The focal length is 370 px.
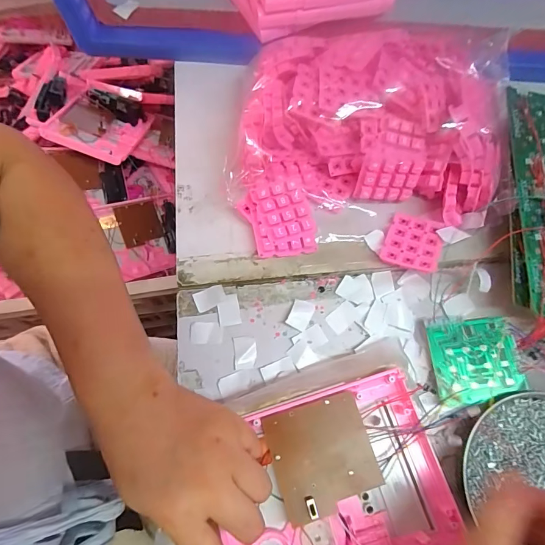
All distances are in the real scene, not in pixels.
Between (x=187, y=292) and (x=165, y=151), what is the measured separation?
1.493 feet

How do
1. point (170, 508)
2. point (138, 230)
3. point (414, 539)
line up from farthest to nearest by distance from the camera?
1. point (138, 230)
2. point (414, 539)
3. point (170, 508)

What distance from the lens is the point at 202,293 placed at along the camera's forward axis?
36.1 centimetres

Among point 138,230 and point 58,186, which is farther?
point 138,230

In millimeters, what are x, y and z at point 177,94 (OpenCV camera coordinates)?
(-111, -208, 438)

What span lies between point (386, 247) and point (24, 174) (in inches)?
12.19

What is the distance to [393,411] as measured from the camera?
29.2 cm

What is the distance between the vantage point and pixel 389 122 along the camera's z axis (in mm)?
355

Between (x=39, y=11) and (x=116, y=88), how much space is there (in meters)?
0.46

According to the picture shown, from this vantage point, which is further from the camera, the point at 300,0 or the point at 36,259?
the point at 300,0

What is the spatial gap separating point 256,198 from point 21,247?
0.19m

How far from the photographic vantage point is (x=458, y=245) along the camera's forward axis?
0.37 m

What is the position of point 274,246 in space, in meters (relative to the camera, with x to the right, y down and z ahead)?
(0.002, -0.024, 0.349)

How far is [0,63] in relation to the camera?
0.87 metres

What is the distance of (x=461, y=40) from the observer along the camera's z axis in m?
0.37

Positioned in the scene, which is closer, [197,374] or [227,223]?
[197,374]

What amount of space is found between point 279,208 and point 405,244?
0.410ft

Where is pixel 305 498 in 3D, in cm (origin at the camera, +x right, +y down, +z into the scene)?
(2.3, 16.0, 26.5)

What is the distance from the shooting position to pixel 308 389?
295 mm

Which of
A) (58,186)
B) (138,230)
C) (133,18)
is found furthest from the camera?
(138,230)

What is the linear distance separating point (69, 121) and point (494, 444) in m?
0.74

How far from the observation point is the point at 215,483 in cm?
23.2

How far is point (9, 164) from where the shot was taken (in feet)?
0.90
